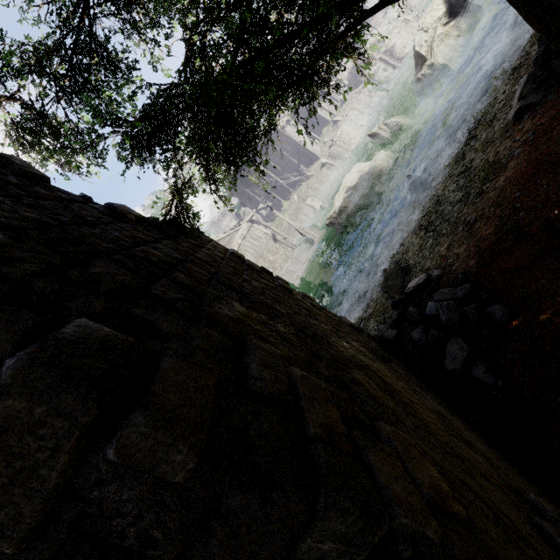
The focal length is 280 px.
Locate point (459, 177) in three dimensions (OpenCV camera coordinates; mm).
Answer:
(6412, -3666, 9984)

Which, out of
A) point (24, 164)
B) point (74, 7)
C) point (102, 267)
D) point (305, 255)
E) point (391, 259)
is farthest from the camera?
point (305, 255)

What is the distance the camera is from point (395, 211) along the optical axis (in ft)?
50.1

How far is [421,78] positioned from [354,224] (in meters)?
10.9

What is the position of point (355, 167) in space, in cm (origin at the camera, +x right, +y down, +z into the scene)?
(627, -931, 2319)

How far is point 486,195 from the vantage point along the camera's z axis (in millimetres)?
7652

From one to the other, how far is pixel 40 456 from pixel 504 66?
17753 millimetres

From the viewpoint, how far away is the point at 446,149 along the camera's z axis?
13.0m

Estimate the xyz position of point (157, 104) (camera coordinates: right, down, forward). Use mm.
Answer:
(-1846, -2653, 4234)

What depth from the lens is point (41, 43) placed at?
4047 mm

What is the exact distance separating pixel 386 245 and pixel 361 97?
3095cm

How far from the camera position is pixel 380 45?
3381 centimetres

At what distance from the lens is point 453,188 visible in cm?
998

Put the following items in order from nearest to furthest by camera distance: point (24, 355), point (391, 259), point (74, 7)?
point (24, 355), point (74, 7), point (391, 259)

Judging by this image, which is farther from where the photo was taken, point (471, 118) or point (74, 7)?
point (471, 118)

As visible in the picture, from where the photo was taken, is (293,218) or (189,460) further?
(293,218)

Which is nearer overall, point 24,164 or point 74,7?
point 24,164

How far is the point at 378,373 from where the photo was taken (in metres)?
4.05

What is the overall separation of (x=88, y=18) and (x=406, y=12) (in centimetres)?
4645

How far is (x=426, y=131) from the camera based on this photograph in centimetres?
1783

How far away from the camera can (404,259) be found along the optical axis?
1091 centimetres

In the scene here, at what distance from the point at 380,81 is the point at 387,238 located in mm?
30137

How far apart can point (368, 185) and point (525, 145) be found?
13.6 metres
